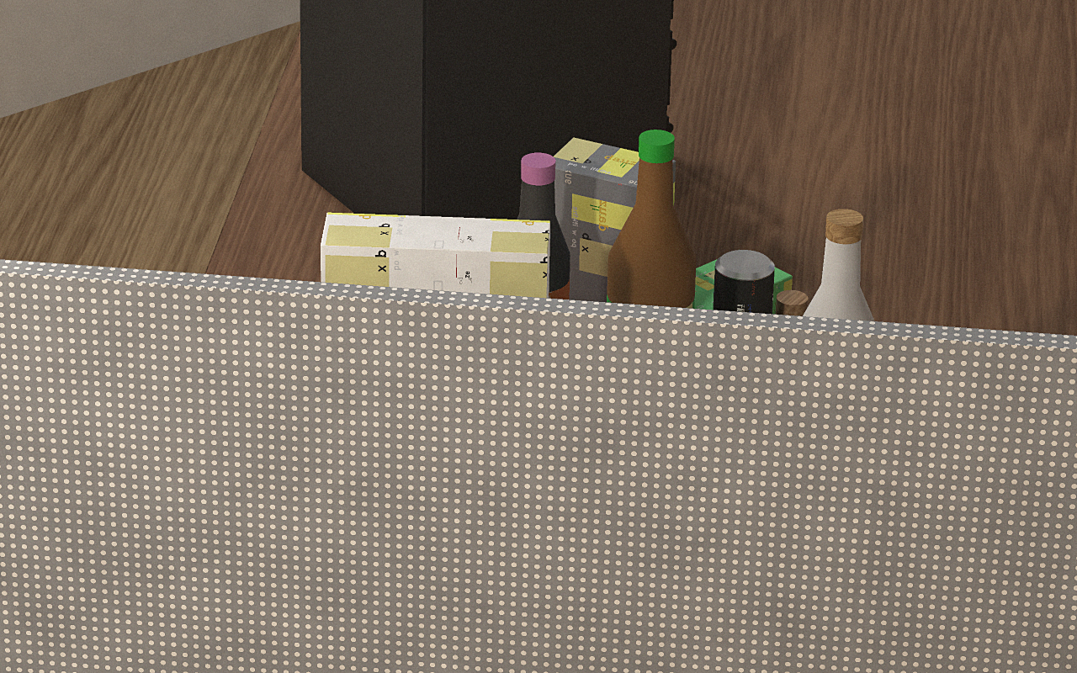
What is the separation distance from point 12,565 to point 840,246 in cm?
73.4

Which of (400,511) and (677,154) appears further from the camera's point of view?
(677,154)

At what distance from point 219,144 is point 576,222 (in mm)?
2261

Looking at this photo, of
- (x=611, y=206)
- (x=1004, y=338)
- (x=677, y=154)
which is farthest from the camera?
(x=677, y=154)

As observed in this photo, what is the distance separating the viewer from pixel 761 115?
163.67 inches

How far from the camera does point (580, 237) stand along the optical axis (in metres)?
3.681

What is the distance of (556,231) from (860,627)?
68.5cm

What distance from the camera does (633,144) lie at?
3922mm

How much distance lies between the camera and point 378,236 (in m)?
3.297

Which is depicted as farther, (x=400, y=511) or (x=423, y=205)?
(x=423, y=205)

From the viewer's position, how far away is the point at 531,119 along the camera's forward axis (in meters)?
3.840

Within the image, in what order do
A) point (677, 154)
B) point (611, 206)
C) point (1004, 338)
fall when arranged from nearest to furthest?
point (1004, 338)
point (611, 206)
point (677, 154)

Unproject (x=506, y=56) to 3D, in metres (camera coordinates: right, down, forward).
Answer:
(-0.030, -0.262, 3.792)

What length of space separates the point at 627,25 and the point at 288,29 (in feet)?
7.958

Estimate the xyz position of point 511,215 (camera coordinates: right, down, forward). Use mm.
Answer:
(-26, -116, 3878)

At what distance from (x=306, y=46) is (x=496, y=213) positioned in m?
0.262

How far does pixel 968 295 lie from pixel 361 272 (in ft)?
2.511

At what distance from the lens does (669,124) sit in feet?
13.157

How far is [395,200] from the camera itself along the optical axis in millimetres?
3866

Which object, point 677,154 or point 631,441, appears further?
point 677,154

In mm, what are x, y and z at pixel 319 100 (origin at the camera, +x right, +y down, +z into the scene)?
(-214, -231, 3955)

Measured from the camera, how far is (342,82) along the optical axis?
3.903m

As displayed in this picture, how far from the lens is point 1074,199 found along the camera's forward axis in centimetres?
400.5
